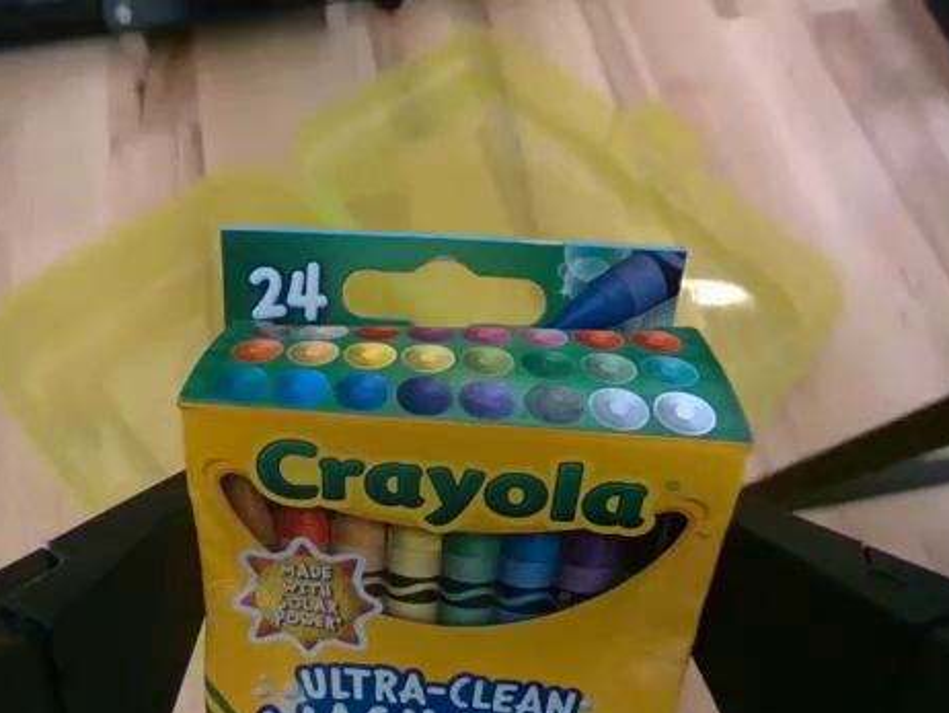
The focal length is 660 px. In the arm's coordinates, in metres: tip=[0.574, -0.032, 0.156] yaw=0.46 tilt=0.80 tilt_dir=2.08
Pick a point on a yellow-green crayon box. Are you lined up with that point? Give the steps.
Yellow-green crayon box: at (454, 494)
Going straight down, the gripper lands at: (454, 483)
Gap right in the image ~ -0.002 m
Gap up in the image ~ -0.010 m
Image right, in the arm's axes = (cos(yaw), sin(yaw)) = (cos(0.46), sin(0.46)) = (0.896, 0.444)
Image up, in the arm's axes = (-sin(yaw), cos(yaw)) = (-0.444, 0.896)
Move = gap right * image right + gap up * image up = -0.002 * (0.896, 0.444) + (-0.010) * (-0.444, 0.896) = (0.003, -0.010) m
Goal = tip + move = (0.574, -0.032) + (0.003, -0.010) = (0.577, -0.042) m
Length of the move = sqrt(0.003**2 + (-0.010)**2) = 0.010 m
Lined up (within 0.02 m)? 0.010 < 0.02, so yes
